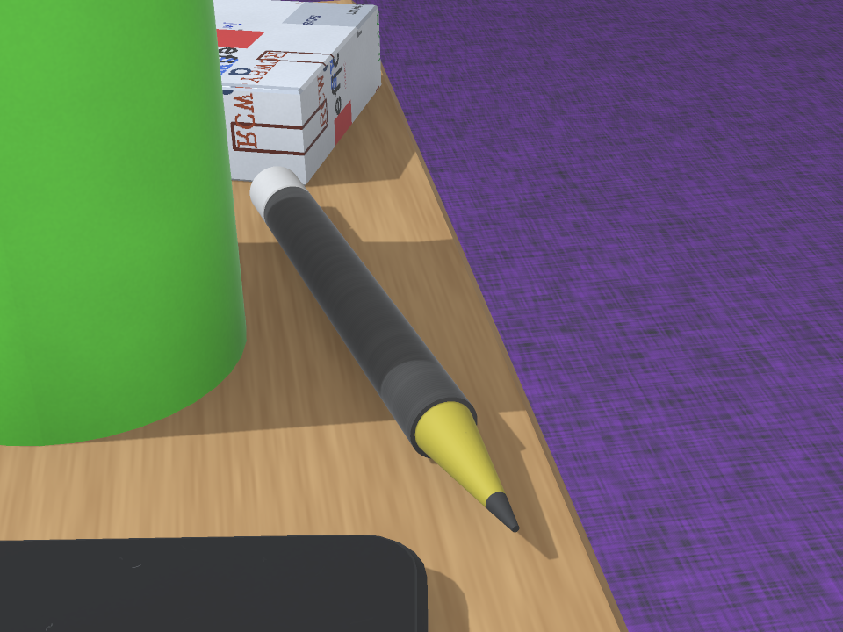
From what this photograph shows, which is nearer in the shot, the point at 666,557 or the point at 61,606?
the point at 61,606

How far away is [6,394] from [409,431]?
0.07 m

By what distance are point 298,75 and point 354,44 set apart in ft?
0.13

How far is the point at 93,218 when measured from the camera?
22.1 cm

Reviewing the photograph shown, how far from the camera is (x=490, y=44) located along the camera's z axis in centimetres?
289.2

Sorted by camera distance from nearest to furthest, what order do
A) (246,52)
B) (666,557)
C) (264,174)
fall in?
(264,174), (246,52), (666,557)

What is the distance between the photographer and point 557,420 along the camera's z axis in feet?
5.22

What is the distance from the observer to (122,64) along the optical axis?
0.700 ft

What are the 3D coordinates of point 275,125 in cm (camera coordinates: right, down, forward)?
(-3.8, -5.0, 33.4)

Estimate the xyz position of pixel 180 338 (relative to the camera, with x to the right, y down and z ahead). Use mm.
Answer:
(-46, 4, 243)

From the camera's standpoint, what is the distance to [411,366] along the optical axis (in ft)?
0.78

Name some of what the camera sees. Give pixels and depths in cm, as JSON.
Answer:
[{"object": "marker", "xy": [381, 340], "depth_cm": 24.7}]

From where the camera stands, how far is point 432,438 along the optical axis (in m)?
0.22

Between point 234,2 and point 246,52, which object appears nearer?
point 246,52

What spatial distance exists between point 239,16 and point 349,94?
0.04 meters

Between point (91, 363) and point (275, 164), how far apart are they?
118mm

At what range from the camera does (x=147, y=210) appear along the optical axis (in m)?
0.23

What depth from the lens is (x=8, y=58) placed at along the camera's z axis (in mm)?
204
